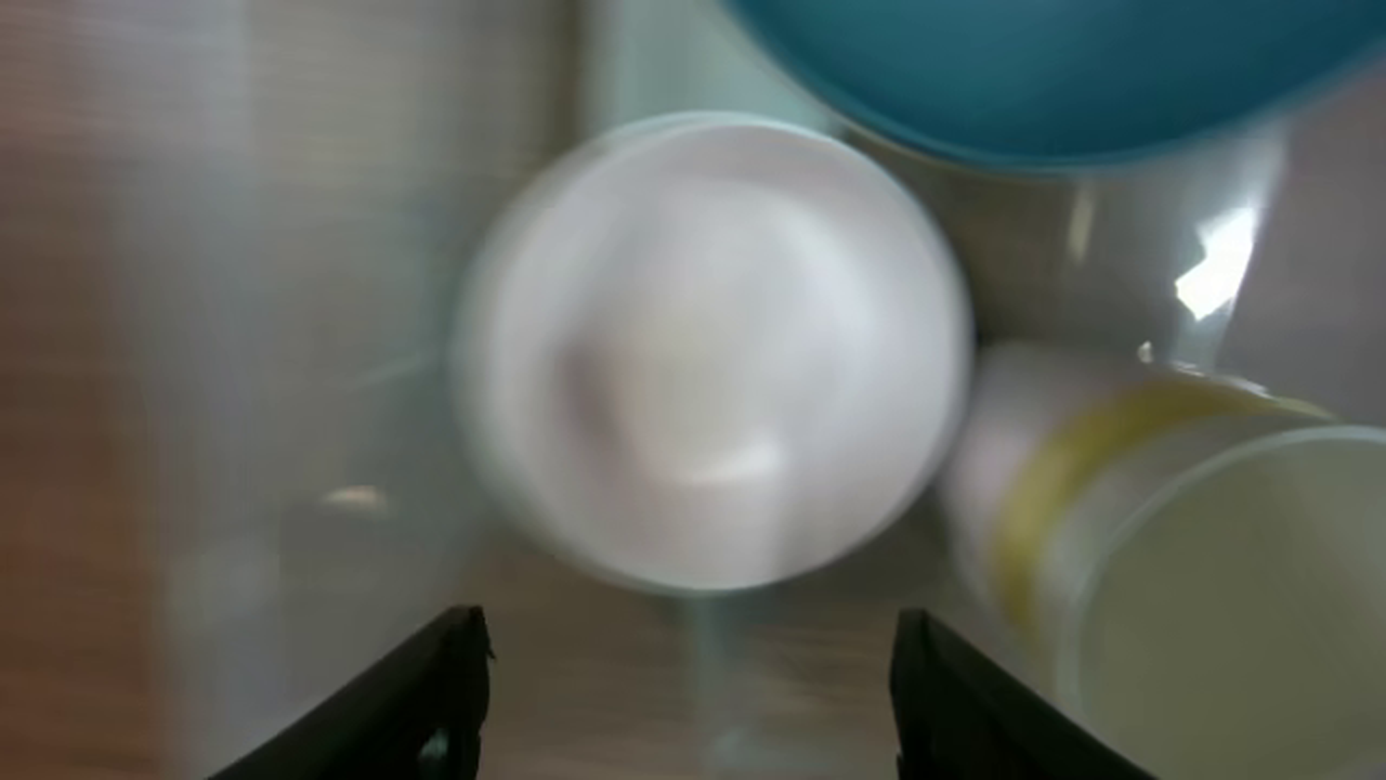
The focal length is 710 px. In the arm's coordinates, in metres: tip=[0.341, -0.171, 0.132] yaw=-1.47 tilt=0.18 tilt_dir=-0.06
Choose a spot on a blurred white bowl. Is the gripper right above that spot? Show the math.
Blurred white bowl: at (715, 349)
Where the gripper would land: (681, 397)
Gap right in the picture ~ 0.010 m
Gap up in the picture ~ 0.014 m
Picture right, in the arm's axes = (cos(yaw), sin(yaw)) = (cos(-1.47), sin(-1.47)) = (0.101, -0.995)
Picture up, in the arm's axes = (-sin(yaw), cos(yaw)) = (0.995, 0.101)
Move = gap right * picture right + gap up * picture up = 0.010 * (0.101, -0.995) + 0.014 * (0.995, 0.101) = (0.015, -0.009) m
Target = tip + move = (0.341, -0.171) + (0.015, -0.009) = (0.356, -0.180) m
Distance to move = sqrt(0.015**2 + (-0.009)**2) = 0.017 m
Lined up (within 0.02 m)? 0.017 < 0.02, so yes
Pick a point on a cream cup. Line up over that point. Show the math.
Cream cup: at (1213, 566)
Where the gripper would land: (681, 397)
Gap right in the picture ~ 0.089 m
Gap up in the picture ~ -0.001 m
Picture right, in the arm's axes = (cos(yaw), sin(yaw)) = (cos(-1.47), sin(-1.47)) = (0.101, -0.995)
Picture up, in the arm's axes = (-sin(yaw), cos(yaw)) = (0.995, 0.101)
Move = gap right * picture right + gap up * picture up = 0.089 * (0.101, -0.995) + (-0.001) * (0.995, 0.101) = (0.008, -0.089) m
Target = tip + move = (0.341, -0.171) + (0.008, -0.089) = (0.349, -0.260) m
Distance to move = sqrt(0.008**2 + (-0.089)**2) = 0.089 m
Already lined up (within 0.02 m)? 0.089 >= 0.02, so no
